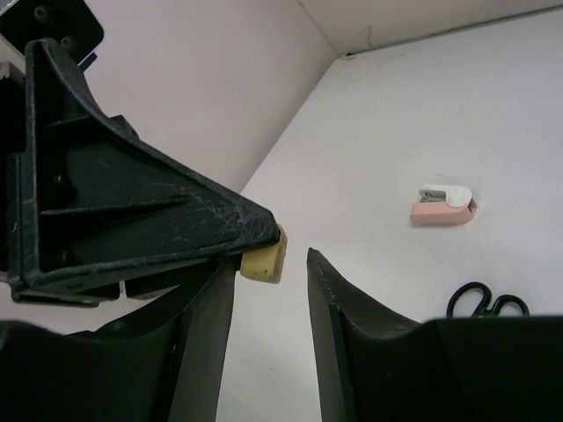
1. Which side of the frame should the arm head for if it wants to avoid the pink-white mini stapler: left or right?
Left
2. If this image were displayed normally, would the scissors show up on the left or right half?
Right
